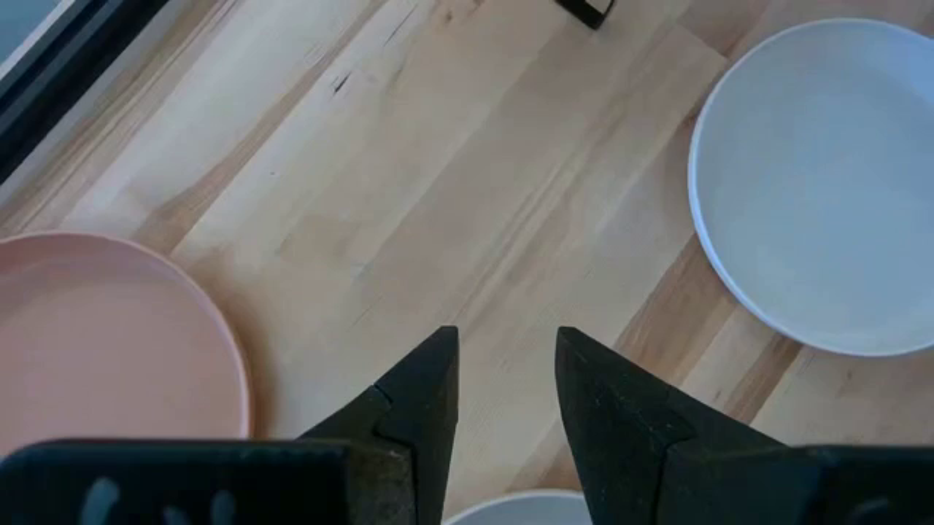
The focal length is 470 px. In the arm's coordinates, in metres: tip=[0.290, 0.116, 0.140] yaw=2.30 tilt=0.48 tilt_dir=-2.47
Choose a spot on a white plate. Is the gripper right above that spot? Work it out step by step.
White plate: pixel (832, 190)
Where the gripper would land: (482, 336)
Offset right in the image ≈ 0.207 m
Offset up in the image ≈ 0.083 m
Image right, in the arm's axes = (cos(yaw), sin(yaw)) = (cos(2.30), sin(2.30)) = (-0.666, 0.746)
Image up, in the arm's axes = (-sin(yaw), cos(yaw)) = (-0.746, -0.666)
Move = offset right · image right + offset up · image up = 0.207 · (-0.666, 0.746) + 0.083 · (-0.746, -0.666) = (-0.200, 0.099) m
Goal = tip + move = (0.290, 0.116) + (-0.200, 0.099) = (0.090, 0.215) m
Distance to move = √((-0.200)² + 0.099²) = 0.223 m
Lined up (within 0.02 m)? 0.223 ≥ 0.02, so no
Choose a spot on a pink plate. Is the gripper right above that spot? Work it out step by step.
Pink plate: pixel (101, 350)
Where the gripper would land: (482, 336)
Offset right in the image ≈ -0.205 m
Offset up in the image ≈ -0.007 m
Image right, in the arm's axes = (cos(yaw), sin(yaw)) = (cos(2.30), sin(2.30)) = (-0.666, 0.746)
Image up, in the arm's axes = (-sin(yaw), cos(yaw)) = (-0.746, -0.666)
Move = offset right · image right + offset up · image up = -0.205 · (-0.666, 0.746) + (-0.007) · (-0.746, -0.666) = (0.142, -0.148) m
Goal = tip + move = (0.290, 0.116) + (0.142, -0.148) = (0.432, -0.032) m
Distance to move = √(0.142² + (-0.148)²) = 0.205 m
Lined up (within 0.02 m)? 0.205 ≥ 0.02, so no
